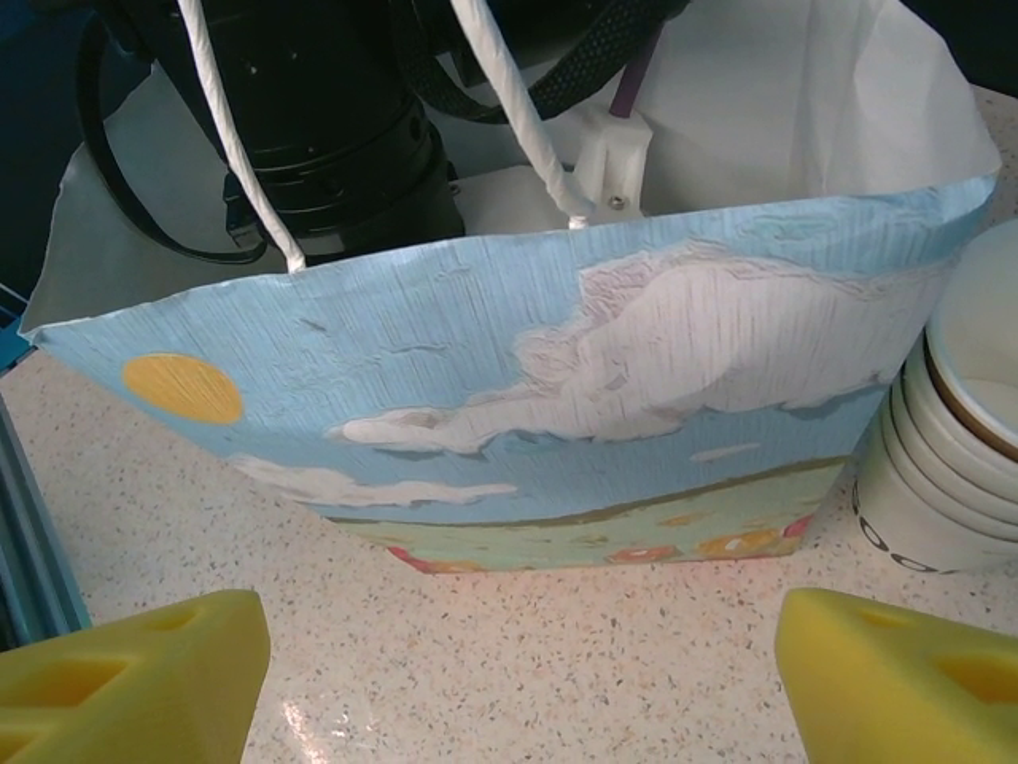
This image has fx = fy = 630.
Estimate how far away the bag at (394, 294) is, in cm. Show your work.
Physical span ≈ 21.8 cm
Endpoints: (28, 312), (950, 268)
Span in pixels = sqrt((950 - 28)^2 + (312 - 268)^2) = 923 px
Depth = focal length * physical span / span in pixels = 630 * 21.8 / 923 = 14.9 cm
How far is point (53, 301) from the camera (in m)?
0.168
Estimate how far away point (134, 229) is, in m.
0.197
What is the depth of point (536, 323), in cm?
14.0
